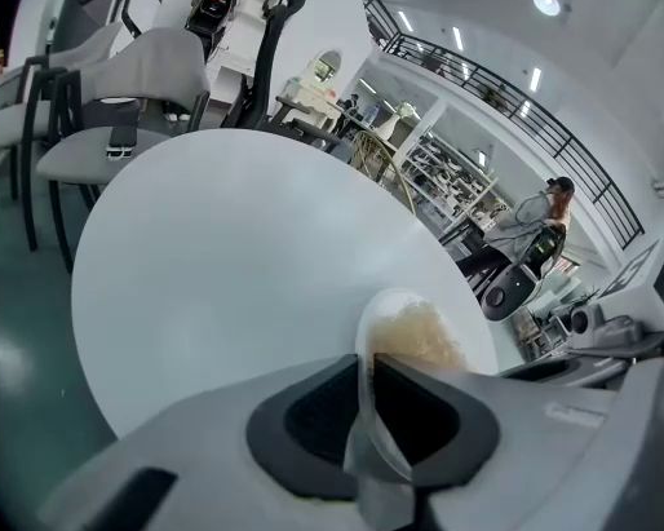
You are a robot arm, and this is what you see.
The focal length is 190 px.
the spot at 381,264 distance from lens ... 8.6 in.
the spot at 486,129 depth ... 97.6 in.
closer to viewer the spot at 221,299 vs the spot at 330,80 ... The spot at 221,299.
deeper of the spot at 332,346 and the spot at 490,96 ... The spot at 490,96.
